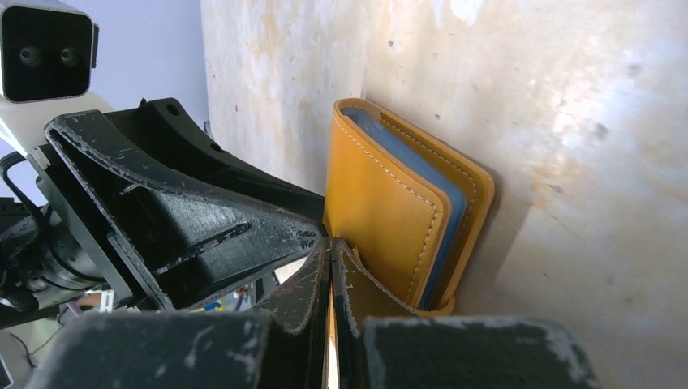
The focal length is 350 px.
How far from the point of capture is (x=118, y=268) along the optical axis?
0.156 metres

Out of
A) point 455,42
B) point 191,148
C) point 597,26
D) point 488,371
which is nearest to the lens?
point 488,371

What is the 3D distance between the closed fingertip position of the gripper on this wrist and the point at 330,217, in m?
0.012

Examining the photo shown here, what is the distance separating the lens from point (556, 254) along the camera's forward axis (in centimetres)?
7.7

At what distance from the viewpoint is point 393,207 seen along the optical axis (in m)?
0.102

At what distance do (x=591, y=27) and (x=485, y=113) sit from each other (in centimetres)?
2.8

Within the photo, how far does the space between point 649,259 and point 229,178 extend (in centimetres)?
16.8

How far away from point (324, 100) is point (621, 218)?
5.09 inches

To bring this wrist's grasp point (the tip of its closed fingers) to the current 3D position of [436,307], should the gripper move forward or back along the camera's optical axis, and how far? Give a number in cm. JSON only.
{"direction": "back", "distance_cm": 4.3}

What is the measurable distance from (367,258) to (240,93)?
251 mm

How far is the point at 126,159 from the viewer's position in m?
0.151

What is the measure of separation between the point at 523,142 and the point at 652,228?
0.029 metres

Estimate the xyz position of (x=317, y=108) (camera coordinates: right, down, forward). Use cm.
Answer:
(-1.3, -4.4, 17.6)

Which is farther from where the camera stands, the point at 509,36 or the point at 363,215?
the point at 363,215

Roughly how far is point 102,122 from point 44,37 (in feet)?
0.168

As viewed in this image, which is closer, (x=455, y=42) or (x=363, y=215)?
(x=455, y=42)

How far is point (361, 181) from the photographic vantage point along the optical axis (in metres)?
0.115

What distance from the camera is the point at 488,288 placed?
0.314ft

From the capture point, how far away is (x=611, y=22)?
61 millimetres

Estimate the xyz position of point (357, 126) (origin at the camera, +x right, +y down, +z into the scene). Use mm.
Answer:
(4, -23, 115)

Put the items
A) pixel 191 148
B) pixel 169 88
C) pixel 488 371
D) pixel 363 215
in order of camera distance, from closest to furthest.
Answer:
pixel 488 371, pixel 363 215, pixel 191 148, pixel 169 88

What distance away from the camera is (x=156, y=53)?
575 millimetres

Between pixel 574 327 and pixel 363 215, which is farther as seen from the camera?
pixel 363 215

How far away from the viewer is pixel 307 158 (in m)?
0.199

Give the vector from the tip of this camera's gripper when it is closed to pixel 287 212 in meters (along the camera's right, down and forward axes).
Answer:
(-0.021, -0.014, 0.004)

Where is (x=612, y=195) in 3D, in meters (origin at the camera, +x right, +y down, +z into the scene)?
(0.050, 0.000, 0.065)

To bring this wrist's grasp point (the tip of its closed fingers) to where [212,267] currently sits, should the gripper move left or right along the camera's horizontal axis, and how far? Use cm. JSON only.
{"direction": "left", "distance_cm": 5.9}
